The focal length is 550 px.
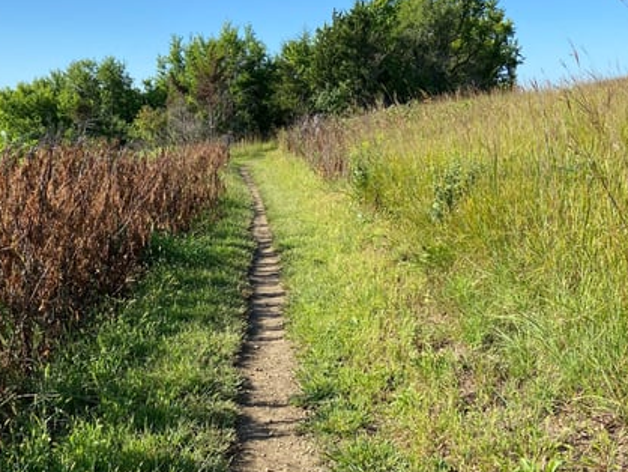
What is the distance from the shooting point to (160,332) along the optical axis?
4323mm

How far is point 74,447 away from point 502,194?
368 centimetres

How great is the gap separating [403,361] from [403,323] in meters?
0.56

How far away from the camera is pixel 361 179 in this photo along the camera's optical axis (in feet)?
27.7

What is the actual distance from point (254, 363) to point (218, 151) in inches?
479

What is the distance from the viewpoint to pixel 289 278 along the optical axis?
6.29m

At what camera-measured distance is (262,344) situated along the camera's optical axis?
4498 millimetres

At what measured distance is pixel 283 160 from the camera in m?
20.6

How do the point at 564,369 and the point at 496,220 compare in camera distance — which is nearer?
the point at 564,369

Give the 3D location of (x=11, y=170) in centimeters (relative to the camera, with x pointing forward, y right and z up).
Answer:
(460, -263, 57)

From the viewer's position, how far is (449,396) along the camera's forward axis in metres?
3.19

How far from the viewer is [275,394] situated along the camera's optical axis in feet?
11.9

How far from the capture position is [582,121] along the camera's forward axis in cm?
463

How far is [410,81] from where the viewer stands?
35521mm

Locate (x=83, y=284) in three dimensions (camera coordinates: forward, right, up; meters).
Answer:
(4.50, -1.96, -0.41)

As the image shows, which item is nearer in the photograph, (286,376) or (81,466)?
(81,466)

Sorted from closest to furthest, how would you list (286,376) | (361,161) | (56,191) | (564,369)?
(564,369), (286,376), (56,191), (361,161)

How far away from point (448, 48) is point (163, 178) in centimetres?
3724

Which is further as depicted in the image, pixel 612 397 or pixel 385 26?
pixel 385 26

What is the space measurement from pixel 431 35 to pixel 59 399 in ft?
133

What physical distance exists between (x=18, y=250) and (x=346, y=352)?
2.40 metres

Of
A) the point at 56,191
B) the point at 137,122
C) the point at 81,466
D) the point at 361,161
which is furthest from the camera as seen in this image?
the point at 137,122

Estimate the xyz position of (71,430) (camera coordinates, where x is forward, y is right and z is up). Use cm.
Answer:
(281, -131, -105)
